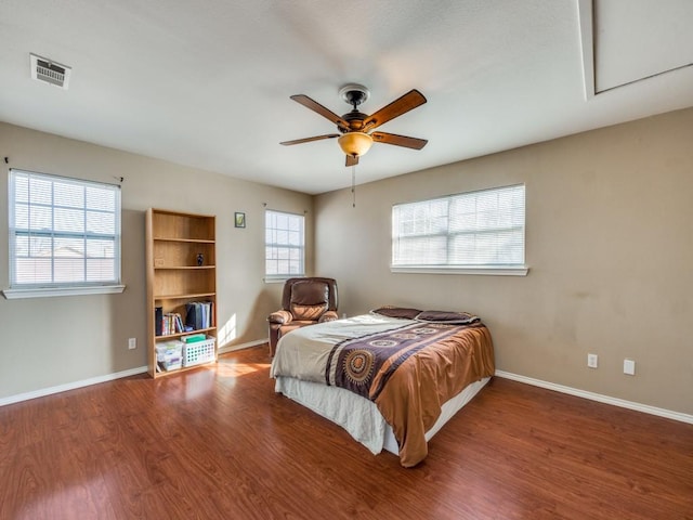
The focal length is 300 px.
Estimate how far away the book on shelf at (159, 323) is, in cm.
351.2
